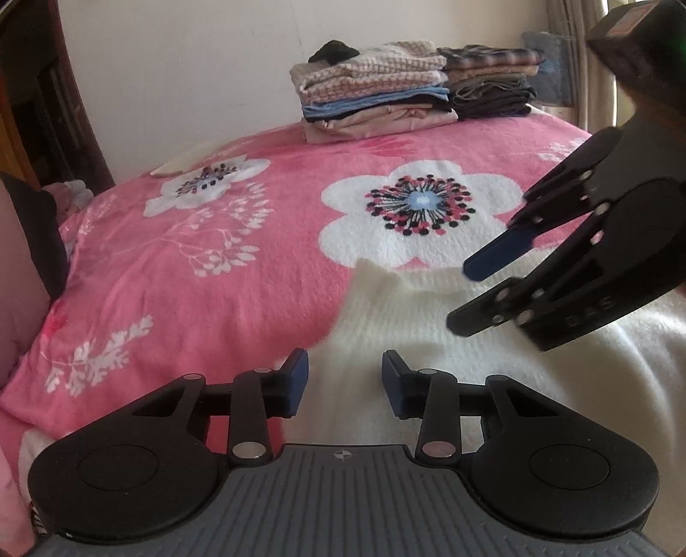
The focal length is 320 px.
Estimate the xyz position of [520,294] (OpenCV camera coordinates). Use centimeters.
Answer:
(7.7, 0.5, 12.5)

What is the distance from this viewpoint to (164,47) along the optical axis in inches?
41.33

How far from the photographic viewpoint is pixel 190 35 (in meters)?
1.044

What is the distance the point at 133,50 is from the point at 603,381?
6.243 feet

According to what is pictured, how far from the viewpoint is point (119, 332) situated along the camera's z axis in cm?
26.7

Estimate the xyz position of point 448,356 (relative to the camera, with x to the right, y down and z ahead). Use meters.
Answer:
(0.061, 0.042, 0.178)

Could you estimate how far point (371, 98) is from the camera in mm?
513

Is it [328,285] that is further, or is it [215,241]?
[215,241]

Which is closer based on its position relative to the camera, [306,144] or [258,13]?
[306,144]

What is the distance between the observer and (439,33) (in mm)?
1170

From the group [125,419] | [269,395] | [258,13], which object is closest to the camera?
[125,419]

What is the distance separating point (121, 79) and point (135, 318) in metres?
1.624

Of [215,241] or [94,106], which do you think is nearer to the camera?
[215,241]

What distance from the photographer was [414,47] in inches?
21.05

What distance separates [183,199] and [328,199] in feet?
0.934

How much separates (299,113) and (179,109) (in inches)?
24.12

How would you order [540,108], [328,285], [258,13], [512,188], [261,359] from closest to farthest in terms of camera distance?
[261,359]
[328,285]
[512,188]
[258,13]
[540,108]

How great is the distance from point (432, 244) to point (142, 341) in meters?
0.286

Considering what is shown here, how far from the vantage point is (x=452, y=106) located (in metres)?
0.558

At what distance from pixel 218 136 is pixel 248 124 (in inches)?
6.47

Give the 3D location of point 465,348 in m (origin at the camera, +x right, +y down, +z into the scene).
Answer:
(0.073, 0.039, 0.181)

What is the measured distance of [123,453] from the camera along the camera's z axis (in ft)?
0.166

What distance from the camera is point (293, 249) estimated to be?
315mm
